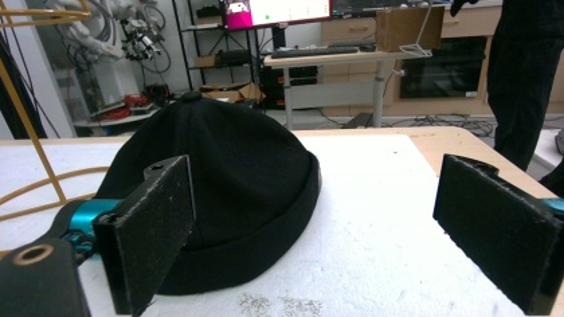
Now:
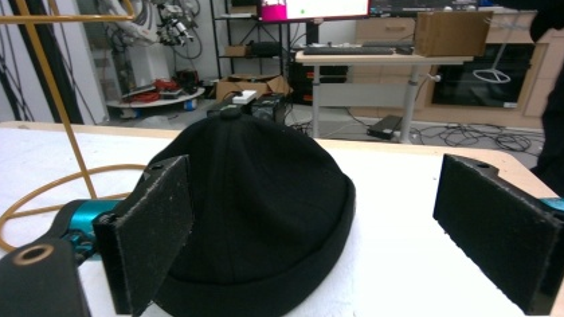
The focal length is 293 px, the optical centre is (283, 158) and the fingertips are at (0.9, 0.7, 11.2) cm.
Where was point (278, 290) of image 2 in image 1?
[247, 252]
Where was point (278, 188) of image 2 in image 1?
[243, 163]
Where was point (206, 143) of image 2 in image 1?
[168, 125]
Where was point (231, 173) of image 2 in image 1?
[194, 148]
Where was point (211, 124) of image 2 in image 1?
[173, 107]
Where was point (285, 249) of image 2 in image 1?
[251, 214]
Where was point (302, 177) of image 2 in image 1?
[267, 154]
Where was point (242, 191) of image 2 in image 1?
[206, 163]
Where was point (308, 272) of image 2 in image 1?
[275, 233]
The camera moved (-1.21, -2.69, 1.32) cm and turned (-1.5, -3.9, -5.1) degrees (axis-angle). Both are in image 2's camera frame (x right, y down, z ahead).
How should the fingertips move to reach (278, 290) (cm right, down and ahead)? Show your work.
Same point in image 1: (247, 252)
Lens distortion: small
Without the rotation = (247, 252) rotated by (1.5, 3.9, 5.1) degrees = (260, 240)
Parallax in y = 240 - 290 = -50 px
Pixels from centre = 240 - 158 = 82 px
Depth = (focal length × move down - pixels from centre × move ahead) / parallax = (293 × (-2.69) - 82 × 1.32) / (-50) = (-788.17 - 108.24) / (-50) = -896.41 / (-50) = 17.9 cm
Right of the camera = (x - centre x) × depth / focal length = (278 - 283) × 17.9 / 293 = -0.3 cm
Down from the camera = (y - centre y) × depth / focal length = (290 - 158) × 17.9 / 293 = 8.1 cm
From the fingertips = (right, down, depth) - fingertips = (-0.3, 8.1, 17.9) - (0.9, 0.7, 11.2) = (-1.2, 7.4, 6.7) cm
Between the fingers? no
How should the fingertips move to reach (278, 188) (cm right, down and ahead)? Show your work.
Same point in image 1: (243, 163)
Lens distortion: small
Without the rotation = (243, 163) rotated by (1.5, 3.9, 5.1) degrees = (263, 153)
Parallax in y = 153 - 188 = -35 px
Pixels from centre = 153 - 158 = -5 px
Depth = (focal length × move down - pixels from centre × move ahead) / parallax = (293 × (-2.69) - (-5) × 1.32) / (-35) = (-788.17 - (-6.6)) / (-35) = -781.57 / (-35) = 22.3 cm
Right of the camera = (x - centre x) × depth / focal length = (278 - 283) × 22.3 / 293 = -0.4 cm
Down from the camera = (y - centre y) × depth / focal length = (188 - 158) × 22.3 / 293 = 2.3 cm
From the fingertips = (right, down, depth) - fingertips = (-0.4, 2.3, 22.3) - (0.9, 0.7, 11.2) = (-1.3, 1.6, 11.1) cm
Between the fingers? no
